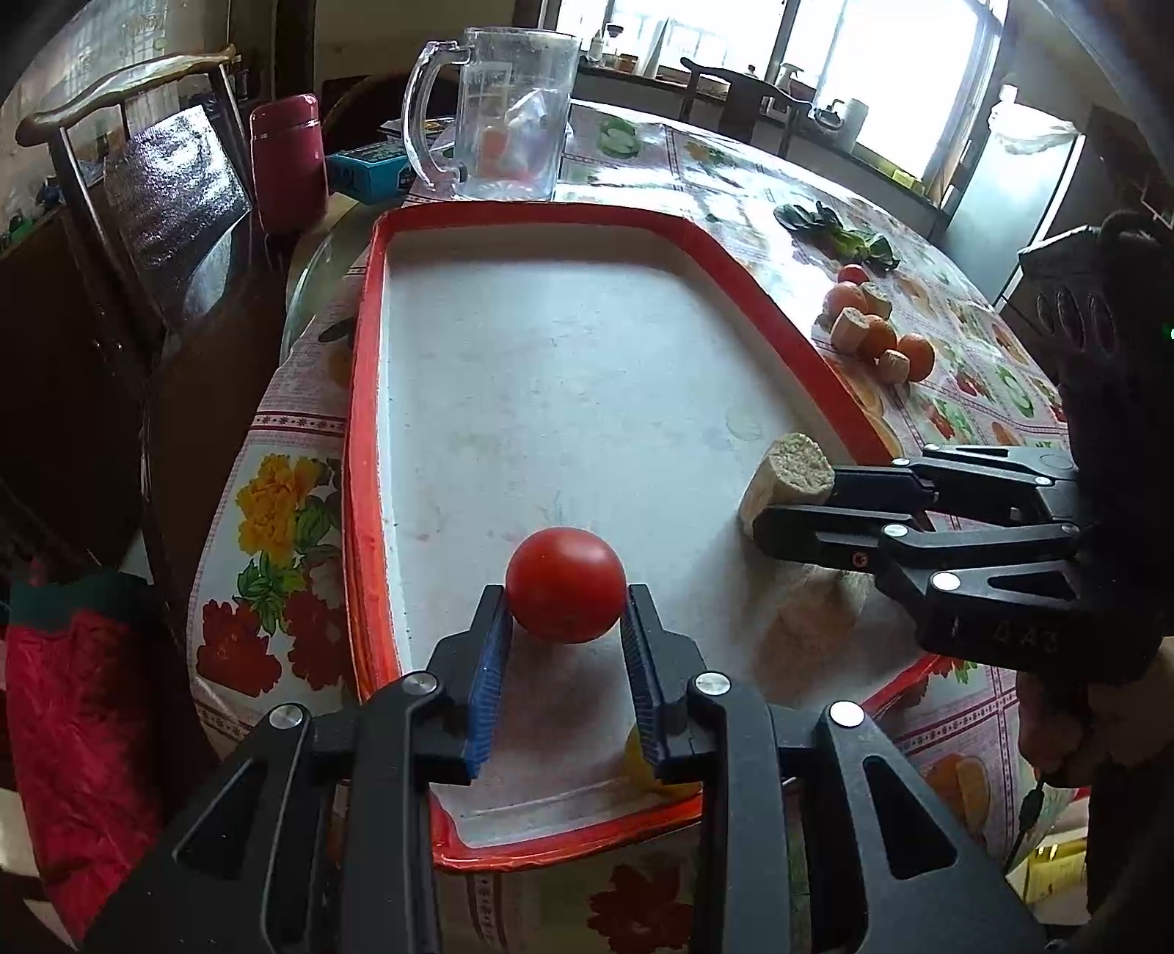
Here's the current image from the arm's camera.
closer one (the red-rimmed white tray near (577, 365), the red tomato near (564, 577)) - the red tomato
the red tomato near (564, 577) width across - 3 centimeters
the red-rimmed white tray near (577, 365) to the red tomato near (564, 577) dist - 12 centimeters
